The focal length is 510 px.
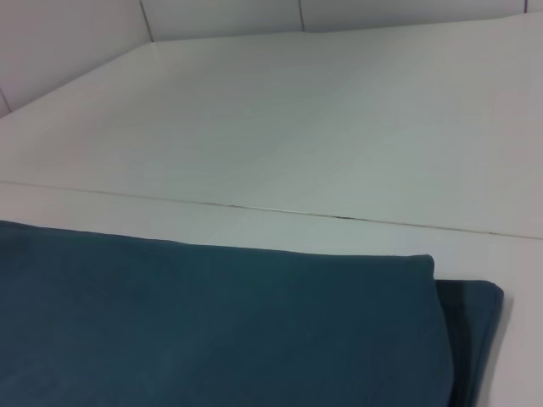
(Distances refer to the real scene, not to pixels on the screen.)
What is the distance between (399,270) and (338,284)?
0.043m

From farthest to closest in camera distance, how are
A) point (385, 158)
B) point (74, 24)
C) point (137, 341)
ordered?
point (74, 24), point (385, 158), point (137, 341)

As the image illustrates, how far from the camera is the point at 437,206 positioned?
43.6 centimetres

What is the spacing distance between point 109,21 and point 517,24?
2.593ft

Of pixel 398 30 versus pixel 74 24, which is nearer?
pixel 398 30

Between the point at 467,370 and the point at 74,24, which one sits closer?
the point at 467,370

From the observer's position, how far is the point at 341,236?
426mm

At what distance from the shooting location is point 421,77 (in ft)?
2.294

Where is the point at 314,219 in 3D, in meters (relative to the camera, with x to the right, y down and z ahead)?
(0.034, 0.012, 0.455)

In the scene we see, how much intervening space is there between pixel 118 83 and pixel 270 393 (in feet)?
2.617

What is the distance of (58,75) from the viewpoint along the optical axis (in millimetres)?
1019

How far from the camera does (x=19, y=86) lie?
0.951 metres

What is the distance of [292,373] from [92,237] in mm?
272

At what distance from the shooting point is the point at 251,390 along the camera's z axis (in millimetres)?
306

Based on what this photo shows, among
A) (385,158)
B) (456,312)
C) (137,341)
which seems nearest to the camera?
(456,312)

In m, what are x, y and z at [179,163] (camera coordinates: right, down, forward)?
(-0.115, -0.050, 0.613)

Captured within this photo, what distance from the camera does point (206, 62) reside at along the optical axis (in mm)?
979

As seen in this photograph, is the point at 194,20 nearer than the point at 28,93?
No

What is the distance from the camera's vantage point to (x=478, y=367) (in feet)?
0.941

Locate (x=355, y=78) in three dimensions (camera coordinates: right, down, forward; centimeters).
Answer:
(11.4, -18.4, 74.9)

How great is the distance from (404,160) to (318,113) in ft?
0.597

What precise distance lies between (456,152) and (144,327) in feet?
1.102

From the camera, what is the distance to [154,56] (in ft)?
3.582
